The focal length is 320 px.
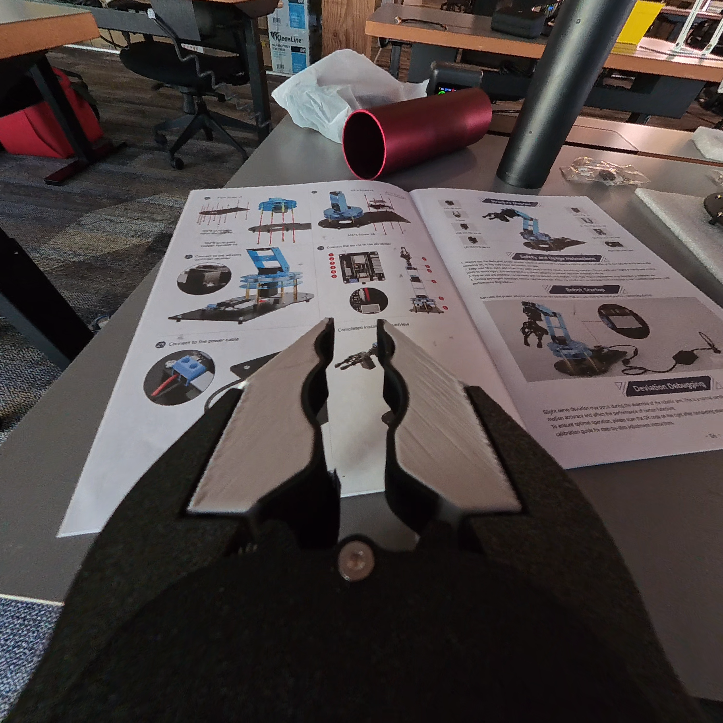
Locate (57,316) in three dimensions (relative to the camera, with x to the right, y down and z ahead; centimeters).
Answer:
(-59.3, -9.1, 62.3)

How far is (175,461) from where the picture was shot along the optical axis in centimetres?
7.3

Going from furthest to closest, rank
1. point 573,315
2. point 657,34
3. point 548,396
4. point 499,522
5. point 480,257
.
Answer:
point 657,34, point 480,257, point 573,315, point 548,396, point 499,522

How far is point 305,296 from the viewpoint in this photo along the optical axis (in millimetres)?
211

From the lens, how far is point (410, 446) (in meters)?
0.077

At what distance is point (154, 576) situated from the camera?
0.054 metres

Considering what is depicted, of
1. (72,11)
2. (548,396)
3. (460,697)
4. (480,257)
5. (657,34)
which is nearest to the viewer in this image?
(460,697)

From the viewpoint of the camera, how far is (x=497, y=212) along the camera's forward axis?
12.24 inches

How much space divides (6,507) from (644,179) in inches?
24.89

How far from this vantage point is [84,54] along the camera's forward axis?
10.183 feet

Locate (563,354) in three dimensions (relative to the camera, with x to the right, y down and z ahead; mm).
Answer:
(128, -5, 202)

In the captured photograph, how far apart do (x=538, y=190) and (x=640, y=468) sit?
322 mm

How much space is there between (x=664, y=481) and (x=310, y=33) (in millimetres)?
4435

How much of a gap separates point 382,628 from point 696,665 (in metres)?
0.155

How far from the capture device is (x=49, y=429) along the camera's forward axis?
14.9 cm

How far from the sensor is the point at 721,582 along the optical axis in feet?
0.441

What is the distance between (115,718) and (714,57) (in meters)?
1.898

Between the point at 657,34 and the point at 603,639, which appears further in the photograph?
the point at 657,34

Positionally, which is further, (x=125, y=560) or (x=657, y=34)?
(x=657, y=34)

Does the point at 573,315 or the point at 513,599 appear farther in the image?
the point at 573,315

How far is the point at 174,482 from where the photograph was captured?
0.068 m

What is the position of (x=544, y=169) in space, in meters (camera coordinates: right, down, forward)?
(0.200, -0.211, 0.342)

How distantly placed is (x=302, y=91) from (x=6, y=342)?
4.177 feet
